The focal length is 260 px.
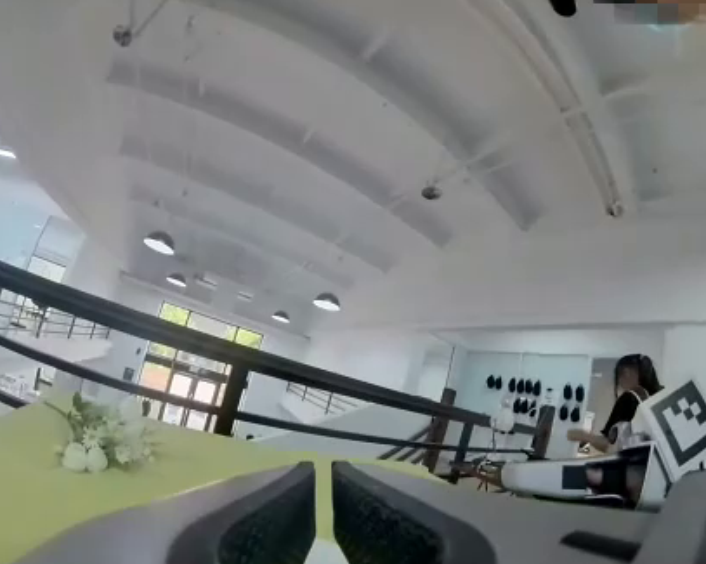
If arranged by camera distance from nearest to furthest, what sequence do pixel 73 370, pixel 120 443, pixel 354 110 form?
pixel 120 443, pixel 73 370, pixel 354 110

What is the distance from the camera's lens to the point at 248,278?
605.0cm

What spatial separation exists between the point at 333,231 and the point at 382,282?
144.5cm

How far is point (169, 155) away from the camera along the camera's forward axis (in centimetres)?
348.6

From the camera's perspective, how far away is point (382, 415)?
8.865 feet

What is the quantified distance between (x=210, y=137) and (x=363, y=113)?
83.56 inches

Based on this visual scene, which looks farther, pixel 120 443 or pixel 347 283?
pixel 347 283

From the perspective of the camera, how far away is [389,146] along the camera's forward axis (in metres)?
3.134

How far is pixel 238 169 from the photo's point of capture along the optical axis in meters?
3.801

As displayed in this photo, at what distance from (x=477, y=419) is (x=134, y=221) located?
6.487 meters

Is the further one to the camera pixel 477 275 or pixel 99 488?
pixel 477 275

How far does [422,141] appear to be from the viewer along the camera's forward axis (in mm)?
2924

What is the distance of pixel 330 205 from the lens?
423.6 centimetres

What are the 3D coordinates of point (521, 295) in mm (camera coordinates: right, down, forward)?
(2164, 105, 3171)

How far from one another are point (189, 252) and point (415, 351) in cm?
511.6

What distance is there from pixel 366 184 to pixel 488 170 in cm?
159.4

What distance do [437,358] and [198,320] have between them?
17.736 ft

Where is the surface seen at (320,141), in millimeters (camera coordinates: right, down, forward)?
(-382, -1825, 3291)

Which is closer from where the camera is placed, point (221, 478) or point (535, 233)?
point (221, 478)

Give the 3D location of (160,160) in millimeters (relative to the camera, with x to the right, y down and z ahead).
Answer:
(-2975, -2116, 3516)

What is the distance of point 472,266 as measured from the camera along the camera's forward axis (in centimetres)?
394.2

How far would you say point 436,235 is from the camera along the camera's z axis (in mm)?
4280

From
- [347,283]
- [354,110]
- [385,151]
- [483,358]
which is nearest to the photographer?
[354,110]
